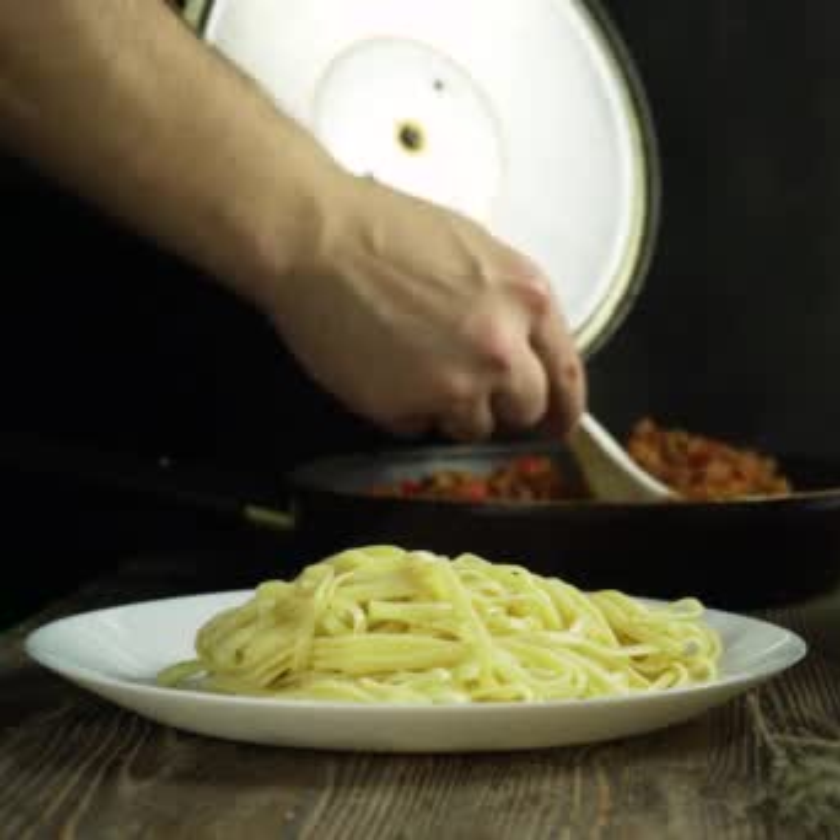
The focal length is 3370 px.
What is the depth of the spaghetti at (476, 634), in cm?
124.0
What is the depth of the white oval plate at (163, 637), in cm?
118.3
